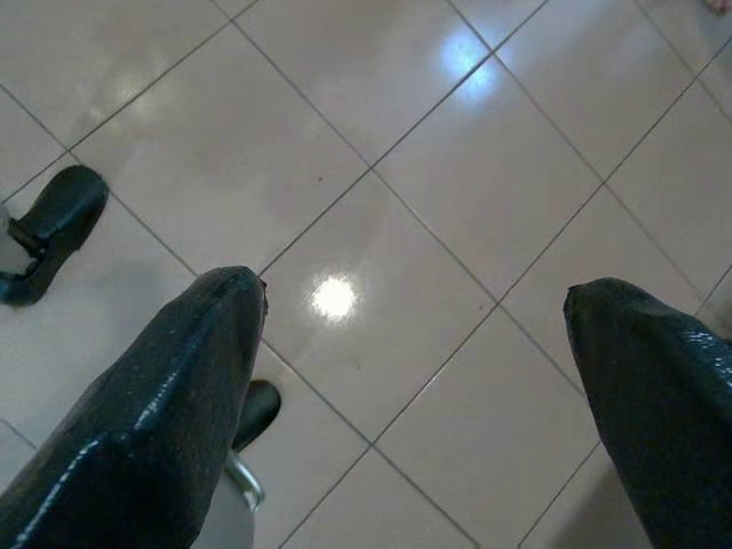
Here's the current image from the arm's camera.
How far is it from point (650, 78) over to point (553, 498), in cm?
76.2 centimetres
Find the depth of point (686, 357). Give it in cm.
6.5 centimetres
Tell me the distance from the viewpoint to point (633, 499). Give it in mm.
78 millimetres
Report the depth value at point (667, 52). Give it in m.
0.861 metres
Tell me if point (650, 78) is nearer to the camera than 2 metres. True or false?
True
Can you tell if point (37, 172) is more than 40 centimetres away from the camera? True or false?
True
